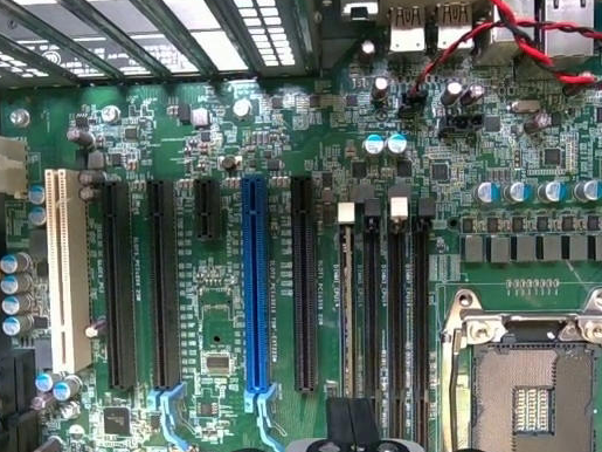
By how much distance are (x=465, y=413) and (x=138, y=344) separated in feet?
0.479

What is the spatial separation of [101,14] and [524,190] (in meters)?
0.163

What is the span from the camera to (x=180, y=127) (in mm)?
203

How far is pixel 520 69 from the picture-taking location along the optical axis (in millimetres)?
184

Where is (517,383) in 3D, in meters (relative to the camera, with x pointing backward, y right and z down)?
(-0.189, 0.091, 0.066)

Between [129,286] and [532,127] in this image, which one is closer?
[532,127]

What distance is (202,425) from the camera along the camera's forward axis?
0.666 feet

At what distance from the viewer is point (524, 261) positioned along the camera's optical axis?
187 millimetres

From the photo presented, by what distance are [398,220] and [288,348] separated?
0.073 metres

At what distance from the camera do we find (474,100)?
0.183 meters

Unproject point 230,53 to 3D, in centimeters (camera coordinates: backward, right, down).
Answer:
(-17.6, -2.6, -6.5)

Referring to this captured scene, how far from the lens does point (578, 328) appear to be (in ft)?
0.609

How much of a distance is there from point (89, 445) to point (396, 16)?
227 mm

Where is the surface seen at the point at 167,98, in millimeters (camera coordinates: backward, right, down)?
(-203, -58, -55)

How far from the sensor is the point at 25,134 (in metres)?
0.208

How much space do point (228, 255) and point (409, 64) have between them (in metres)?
0.111

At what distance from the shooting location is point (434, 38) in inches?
7.27

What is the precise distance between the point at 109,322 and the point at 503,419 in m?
0.174

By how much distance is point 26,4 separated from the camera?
0.135m
